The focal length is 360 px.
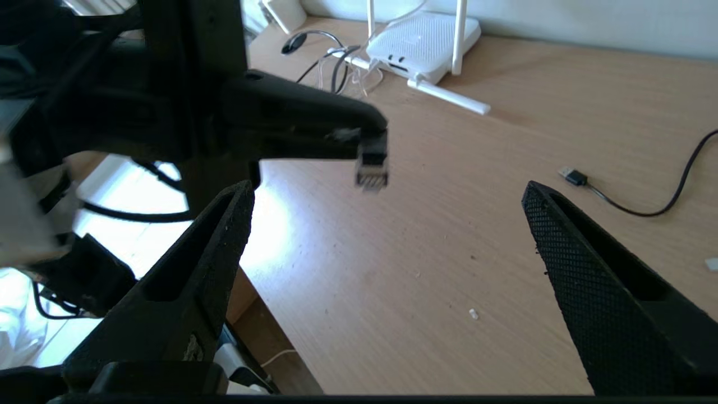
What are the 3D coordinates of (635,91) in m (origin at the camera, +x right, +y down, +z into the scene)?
(0.306, -0.125, 0.409)

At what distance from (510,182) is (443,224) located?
0.300ft

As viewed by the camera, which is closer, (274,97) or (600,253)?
(600,253)

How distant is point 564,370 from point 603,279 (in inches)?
11.33

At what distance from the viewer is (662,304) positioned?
0.248 ft

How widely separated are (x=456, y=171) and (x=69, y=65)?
0.406 meters

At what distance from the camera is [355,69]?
2.444 ft

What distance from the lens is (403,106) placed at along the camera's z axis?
0.600m

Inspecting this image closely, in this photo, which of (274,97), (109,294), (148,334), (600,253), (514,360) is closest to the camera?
(148,334)

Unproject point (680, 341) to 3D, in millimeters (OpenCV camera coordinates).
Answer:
(59, 26, 67)

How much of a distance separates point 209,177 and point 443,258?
0.310 metres

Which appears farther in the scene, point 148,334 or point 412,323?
point 412,323

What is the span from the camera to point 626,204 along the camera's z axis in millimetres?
355

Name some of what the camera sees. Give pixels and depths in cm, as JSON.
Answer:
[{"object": "router", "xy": [426, 42], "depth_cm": 59.2}]

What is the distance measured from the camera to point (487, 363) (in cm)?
34.5

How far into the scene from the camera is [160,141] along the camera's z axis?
0.157 m

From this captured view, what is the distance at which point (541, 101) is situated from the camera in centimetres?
46.5

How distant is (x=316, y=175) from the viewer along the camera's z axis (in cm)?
63.2
